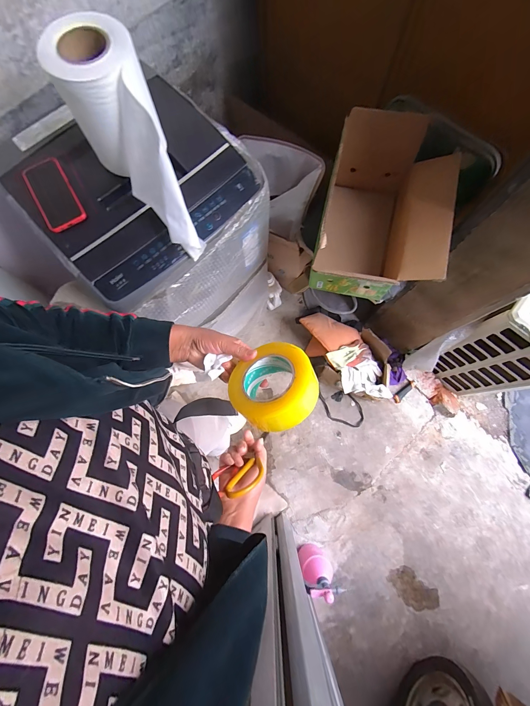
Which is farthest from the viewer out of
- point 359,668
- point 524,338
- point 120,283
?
point 359,668

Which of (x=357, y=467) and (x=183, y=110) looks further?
(x=357, y=467)

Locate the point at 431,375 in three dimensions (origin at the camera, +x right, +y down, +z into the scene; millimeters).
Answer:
(817, 109, 1388)

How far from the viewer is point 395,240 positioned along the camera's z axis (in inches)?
32.60

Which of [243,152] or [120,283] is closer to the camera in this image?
[120,283]

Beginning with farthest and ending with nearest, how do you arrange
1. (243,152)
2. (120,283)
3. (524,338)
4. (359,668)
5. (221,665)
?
(359,668)
(524,338)
(243,152)
(120,283)
(221,665)

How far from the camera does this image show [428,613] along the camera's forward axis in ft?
4.05

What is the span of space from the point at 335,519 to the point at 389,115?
4.933ft

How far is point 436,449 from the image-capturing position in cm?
136.2

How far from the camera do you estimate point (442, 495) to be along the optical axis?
130.5 cm

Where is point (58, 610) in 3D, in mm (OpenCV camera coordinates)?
(-116, 145, 159)

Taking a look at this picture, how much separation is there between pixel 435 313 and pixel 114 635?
1.16m

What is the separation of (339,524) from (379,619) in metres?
0.41

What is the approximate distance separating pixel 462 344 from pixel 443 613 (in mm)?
1178

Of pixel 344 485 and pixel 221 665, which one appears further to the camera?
pixel 344 485

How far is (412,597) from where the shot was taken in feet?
4.10

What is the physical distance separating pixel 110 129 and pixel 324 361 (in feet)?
3.47

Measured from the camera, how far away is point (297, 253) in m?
1.18

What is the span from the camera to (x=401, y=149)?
2.650 feet

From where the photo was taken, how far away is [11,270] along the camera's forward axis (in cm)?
90.4

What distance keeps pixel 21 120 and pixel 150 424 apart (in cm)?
98.7

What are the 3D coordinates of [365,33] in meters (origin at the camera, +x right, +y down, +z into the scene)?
(0.363, -1.158, 1.021)

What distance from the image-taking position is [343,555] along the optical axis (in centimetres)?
127.2
